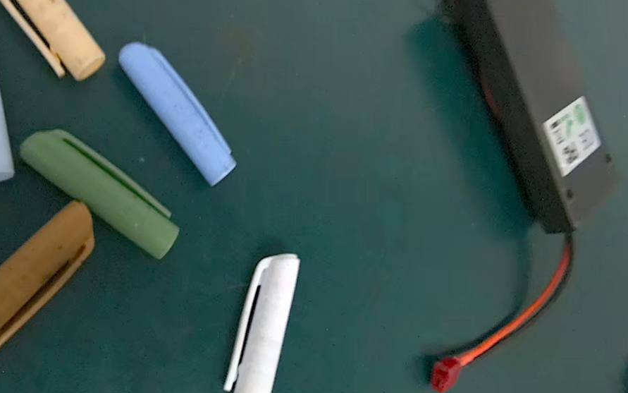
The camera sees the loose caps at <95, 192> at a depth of 6 in.
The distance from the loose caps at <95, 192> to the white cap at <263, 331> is 3 in.
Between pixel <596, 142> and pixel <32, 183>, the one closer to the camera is pixel <32, 183>.
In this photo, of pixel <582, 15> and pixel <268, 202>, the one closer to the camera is pixel <268, 202>.
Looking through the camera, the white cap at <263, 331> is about 7 in away.
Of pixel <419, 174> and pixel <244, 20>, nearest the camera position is pixel <244, 20>.
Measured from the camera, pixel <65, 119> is 6 in away.
